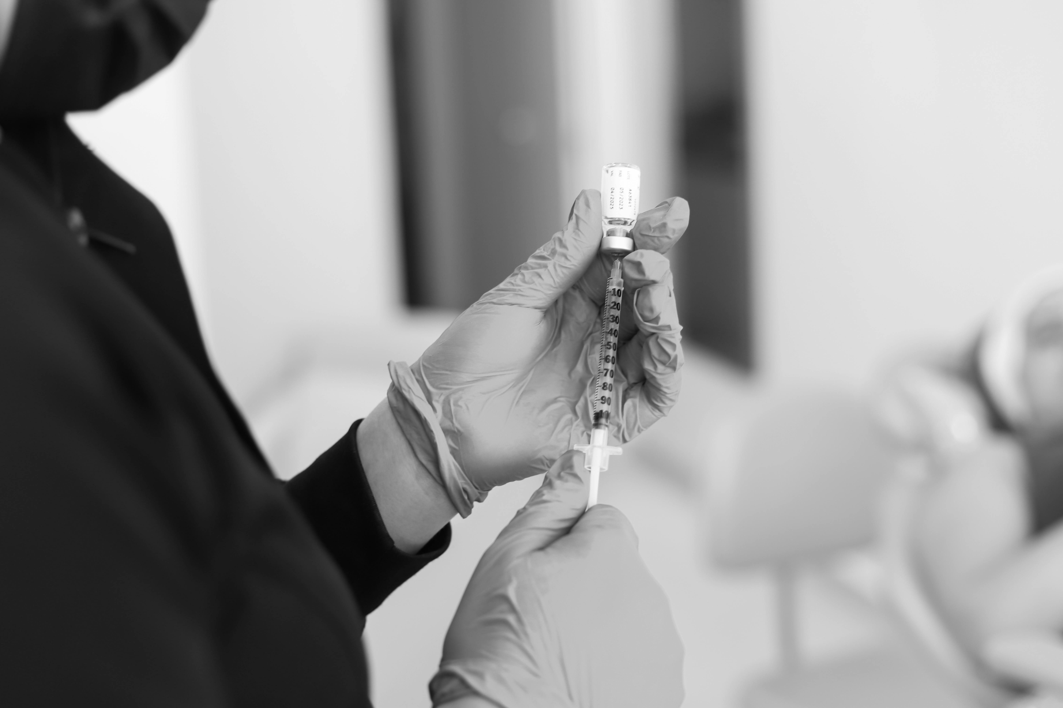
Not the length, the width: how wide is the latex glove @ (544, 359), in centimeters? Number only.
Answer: 8.5
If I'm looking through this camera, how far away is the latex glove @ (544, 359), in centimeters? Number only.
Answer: 65.4
